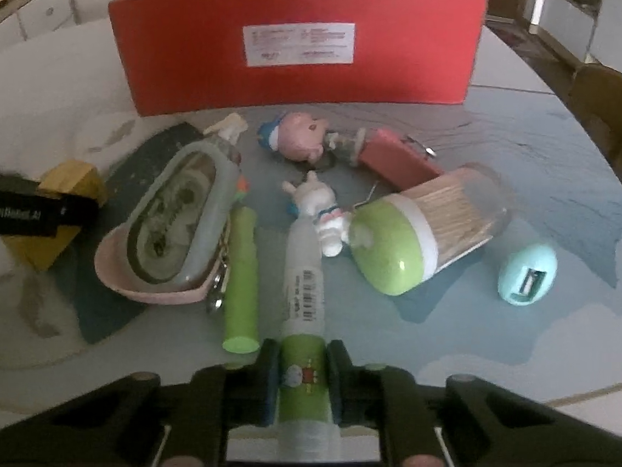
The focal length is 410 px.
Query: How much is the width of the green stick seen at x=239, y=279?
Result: 1.7 centimeters
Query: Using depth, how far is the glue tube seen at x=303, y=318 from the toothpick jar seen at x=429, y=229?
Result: Straight line: 7.4 centimeters.
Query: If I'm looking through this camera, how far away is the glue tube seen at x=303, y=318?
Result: It's 14.4 centimeters away.
